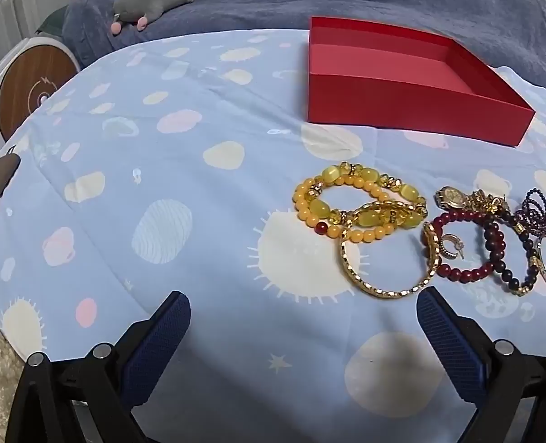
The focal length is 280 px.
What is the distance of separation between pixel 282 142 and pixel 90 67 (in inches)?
21.47

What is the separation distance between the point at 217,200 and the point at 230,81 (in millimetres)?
186

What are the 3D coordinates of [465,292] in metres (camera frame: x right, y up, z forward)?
(0.112, -0.044, 0.132)

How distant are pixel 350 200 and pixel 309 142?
0.217ft

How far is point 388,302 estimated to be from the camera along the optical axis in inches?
5.33

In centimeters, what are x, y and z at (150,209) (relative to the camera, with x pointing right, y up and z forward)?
(-8.7, 0.8, 18.5)

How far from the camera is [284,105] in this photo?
25.5 cm

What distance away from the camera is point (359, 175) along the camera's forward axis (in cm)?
18.6

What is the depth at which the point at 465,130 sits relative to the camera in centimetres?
21.0

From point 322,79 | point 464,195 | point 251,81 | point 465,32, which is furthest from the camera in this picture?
point 465,32

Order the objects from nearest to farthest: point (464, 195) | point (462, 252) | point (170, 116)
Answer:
point (462, 252), point (464, 195), point (170, 116)

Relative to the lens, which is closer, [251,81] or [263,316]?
[263,316]

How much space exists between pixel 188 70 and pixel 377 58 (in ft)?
0.886

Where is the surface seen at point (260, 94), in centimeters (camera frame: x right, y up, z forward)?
(-1.5, 13.4, 27.3)

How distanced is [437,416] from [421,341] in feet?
0.140

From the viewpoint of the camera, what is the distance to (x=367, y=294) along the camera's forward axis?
0.139 m

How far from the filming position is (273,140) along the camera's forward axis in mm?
221

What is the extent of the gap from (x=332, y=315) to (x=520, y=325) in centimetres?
12.2

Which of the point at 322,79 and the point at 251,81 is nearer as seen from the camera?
the point at 322,79

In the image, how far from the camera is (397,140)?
0.217 m

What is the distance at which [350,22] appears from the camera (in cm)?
33.1

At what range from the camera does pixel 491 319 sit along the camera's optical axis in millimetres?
118
